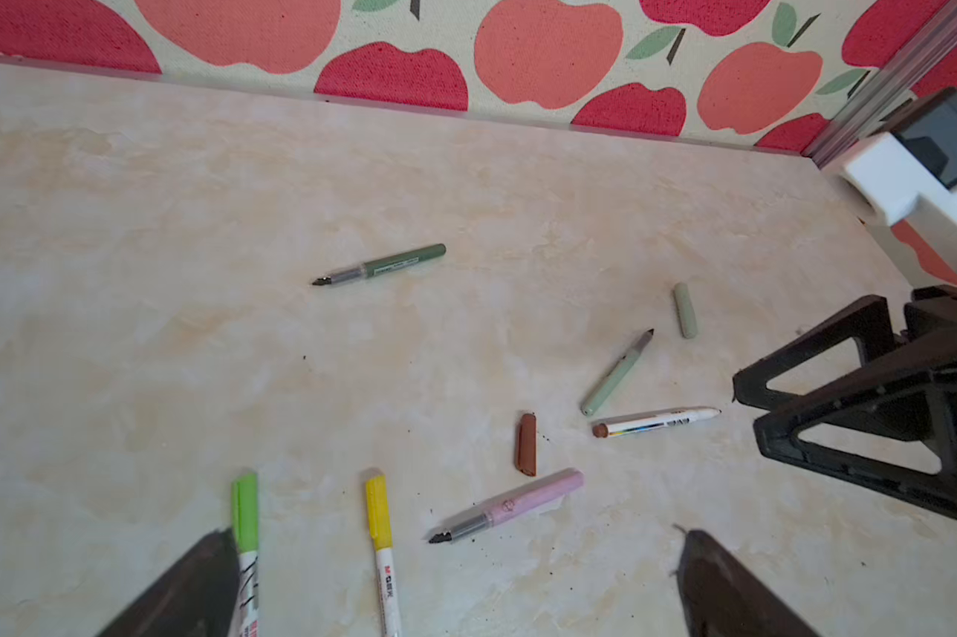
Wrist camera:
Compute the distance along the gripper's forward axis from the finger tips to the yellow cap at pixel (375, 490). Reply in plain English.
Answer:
To be level with the yellow cap at pixel (375, 490), the gripper must still advance 16.4 cm.
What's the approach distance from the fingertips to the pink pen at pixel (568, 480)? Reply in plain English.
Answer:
The remaining forward travel before the fingers are even with the pink pen at pixel (568, 480) is 19.5 cm.
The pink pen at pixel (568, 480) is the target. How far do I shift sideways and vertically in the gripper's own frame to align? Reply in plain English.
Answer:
To center the pink pen at pixel (568, 480) on the tool axis, the gripper moves 8.4 cm to the right and 20.1 cm down.
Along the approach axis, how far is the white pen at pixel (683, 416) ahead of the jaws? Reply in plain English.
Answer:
The along-axis distance from the fingertips to the white pen at pixel (683, 416) works out to 25.9 cm.
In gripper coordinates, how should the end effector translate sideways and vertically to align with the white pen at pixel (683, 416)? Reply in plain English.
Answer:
To center the white pen at pixel (683, 416) on the tool axis, the gripper moves 19.5 cm to the right and 20.4 cm down.
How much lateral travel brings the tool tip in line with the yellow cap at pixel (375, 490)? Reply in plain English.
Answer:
To line the gripper up with the yellow cap at pixel (375, 490), it needs to move 4.9 cm to the left.
